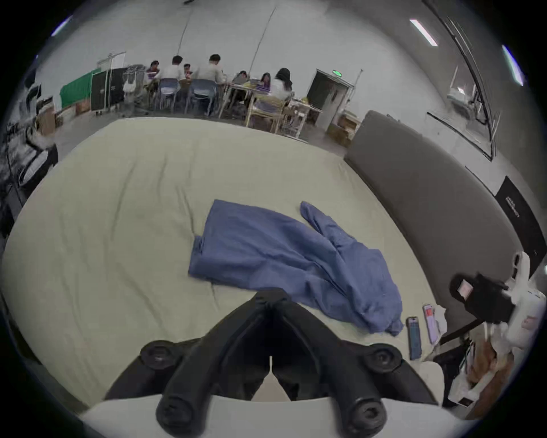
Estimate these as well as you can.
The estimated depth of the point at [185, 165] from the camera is 52.1 cm.
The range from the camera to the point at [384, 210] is 80.9 cm.
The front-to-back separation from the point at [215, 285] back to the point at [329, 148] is 343.8 cm.
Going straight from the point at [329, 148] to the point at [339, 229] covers 391.9 cm.
